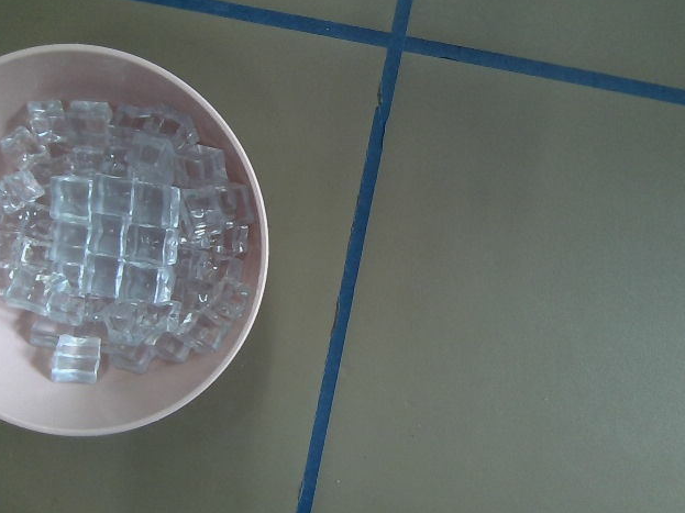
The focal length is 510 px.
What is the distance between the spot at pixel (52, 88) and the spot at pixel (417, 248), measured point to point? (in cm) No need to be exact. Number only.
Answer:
24
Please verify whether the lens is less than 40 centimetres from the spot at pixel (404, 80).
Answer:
Yes
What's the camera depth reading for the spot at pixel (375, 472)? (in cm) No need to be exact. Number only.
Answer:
36
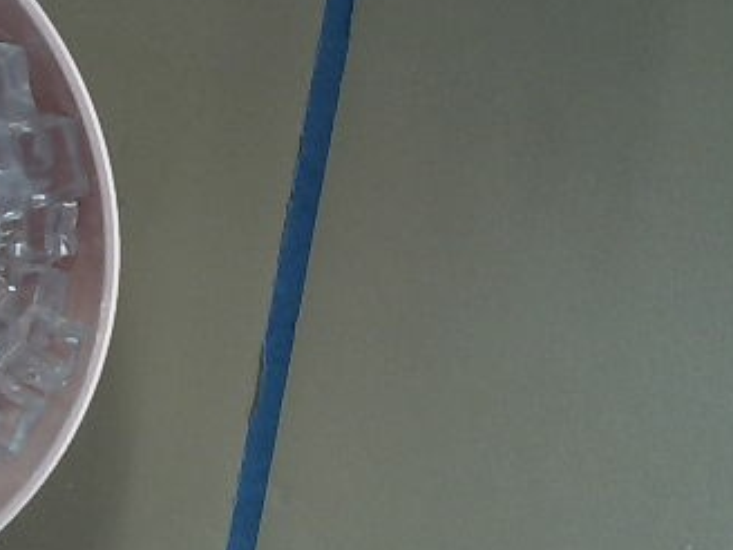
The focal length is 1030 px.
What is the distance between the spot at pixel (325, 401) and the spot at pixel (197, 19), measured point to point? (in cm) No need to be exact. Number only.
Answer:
14
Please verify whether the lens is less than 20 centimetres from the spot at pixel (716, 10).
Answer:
No
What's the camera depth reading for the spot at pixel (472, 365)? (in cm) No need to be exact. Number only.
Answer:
36
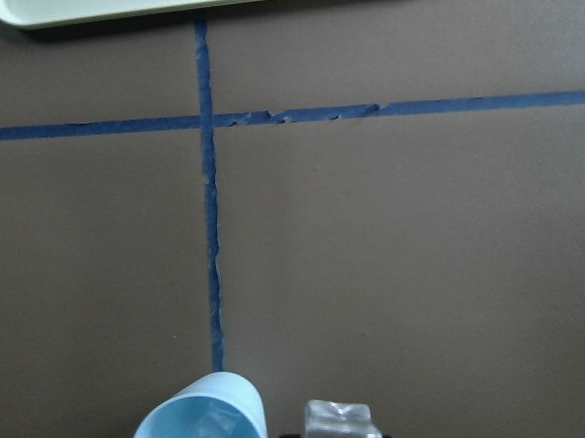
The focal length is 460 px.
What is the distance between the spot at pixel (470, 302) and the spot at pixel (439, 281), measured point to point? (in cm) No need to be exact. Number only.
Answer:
3
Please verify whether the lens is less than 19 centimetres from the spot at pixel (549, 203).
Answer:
No
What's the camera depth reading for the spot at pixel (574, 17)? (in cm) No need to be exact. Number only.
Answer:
34
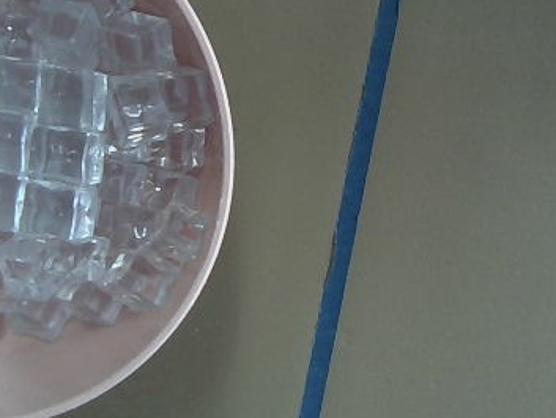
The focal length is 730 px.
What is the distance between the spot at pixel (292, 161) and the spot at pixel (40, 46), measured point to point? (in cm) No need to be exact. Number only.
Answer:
12
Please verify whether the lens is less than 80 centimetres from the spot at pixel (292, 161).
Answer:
Yes
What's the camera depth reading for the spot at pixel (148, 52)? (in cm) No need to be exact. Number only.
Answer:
30
